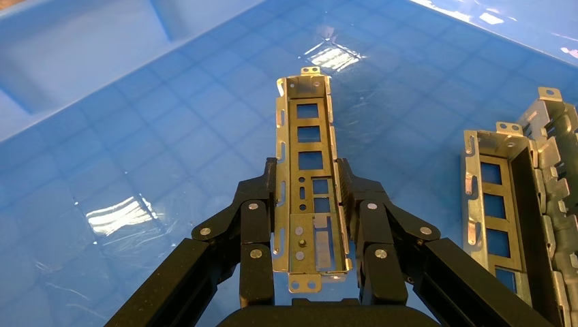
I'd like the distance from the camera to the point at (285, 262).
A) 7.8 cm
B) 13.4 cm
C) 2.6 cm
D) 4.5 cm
B

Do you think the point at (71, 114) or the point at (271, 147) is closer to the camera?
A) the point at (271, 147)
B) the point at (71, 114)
A

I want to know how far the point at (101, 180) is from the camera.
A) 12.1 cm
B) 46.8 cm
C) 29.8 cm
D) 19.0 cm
D

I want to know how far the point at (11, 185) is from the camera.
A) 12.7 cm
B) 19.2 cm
B

